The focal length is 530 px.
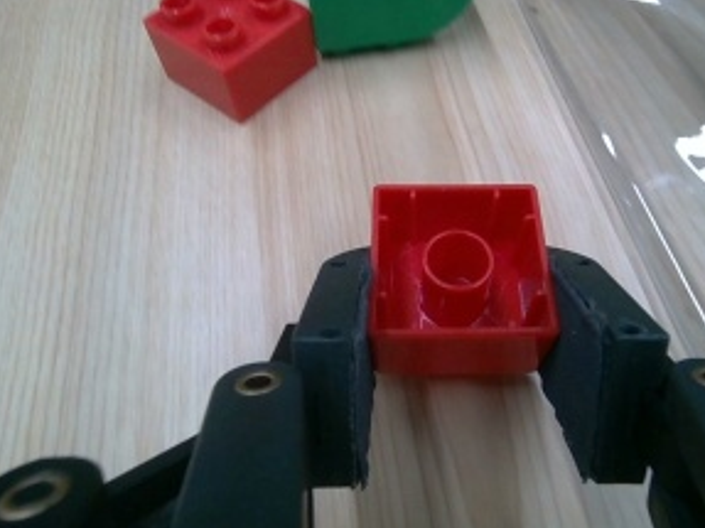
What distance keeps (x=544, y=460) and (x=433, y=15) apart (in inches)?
4.78

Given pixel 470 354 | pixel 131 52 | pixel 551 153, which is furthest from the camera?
pixel 131 52

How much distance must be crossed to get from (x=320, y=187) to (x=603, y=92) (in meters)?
0.087

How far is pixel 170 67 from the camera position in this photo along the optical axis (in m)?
0.154

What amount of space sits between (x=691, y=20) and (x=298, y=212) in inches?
5.62

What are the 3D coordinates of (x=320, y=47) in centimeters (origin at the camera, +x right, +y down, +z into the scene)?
(-0.9, -6.2, 15.4)

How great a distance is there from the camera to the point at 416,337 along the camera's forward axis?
0.263ft

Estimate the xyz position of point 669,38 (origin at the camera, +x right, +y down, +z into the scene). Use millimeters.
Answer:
(101, -72, 158)

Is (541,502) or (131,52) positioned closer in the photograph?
(541,502)

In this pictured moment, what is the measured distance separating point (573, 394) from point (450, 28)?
5.10 inches

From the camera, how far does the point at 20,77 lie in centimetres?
16.5

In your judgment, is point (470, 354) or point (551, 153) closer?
point (470, 354)

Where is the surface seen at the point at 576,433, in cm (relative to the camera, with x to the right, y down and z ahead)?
(3.3, 2.5, 7.6)

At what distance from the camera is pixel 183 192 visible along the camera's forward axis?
0.459 ft

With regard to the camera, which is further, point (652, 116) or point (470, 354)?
point (652, 116)

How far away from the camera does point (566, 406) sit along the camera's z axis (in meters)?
0.080

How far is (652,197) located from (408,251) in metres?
0.070

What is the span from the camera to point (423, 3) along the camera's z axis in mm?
146

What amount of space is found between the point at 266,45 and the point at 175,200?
0.151ft

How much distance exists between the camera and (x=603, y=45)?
0.158 m

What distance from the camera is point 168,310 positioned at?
124 millimetres

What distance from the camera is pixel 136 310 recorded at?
0.409ft

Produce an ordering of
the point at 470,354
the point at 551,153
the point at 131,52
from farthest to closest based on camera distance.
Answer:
the point at 131,52 > the point at 551,153 > the point at 470,354
